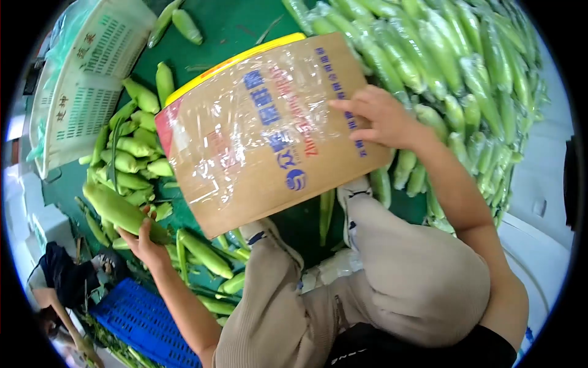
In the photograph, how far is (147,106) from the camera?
17.04 inches

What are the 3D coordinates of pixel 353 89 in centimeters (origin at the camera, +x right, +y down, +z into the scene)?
(11.7, -18.0, 31.3)

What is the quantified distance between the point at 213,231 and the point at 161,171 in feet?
1.048

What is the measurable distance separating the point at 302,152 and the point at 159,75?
51.7 centimetres

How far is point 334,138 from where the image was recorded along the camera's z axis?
0.339m

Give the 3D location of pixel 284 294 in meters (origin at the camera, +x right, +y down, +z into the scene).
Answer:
(-0.013, 0.201, 0.303)

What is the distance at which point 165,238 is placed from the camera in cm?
32.0

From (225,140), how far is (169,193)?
0.417 m

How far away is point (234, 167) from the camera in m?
0.339

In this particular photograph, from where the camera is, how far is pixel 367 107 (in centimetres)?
27.3

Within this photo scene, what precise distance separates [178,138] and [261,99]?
0.180 metres

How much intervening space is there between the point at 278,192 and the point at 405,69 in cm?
42.0

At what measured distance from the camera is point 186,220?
58.6 centimetres

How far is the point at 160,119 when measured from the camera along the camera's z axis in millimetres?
307

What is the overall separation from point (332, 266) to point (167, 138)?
58.2cm

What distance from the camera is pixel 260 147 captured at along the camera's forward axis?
13.26 inches

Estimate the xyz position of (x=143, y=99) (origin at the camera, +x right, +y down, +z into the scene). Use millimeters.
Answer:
(-492, -282, 433)

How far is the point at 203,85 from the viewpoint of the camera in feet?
1.004
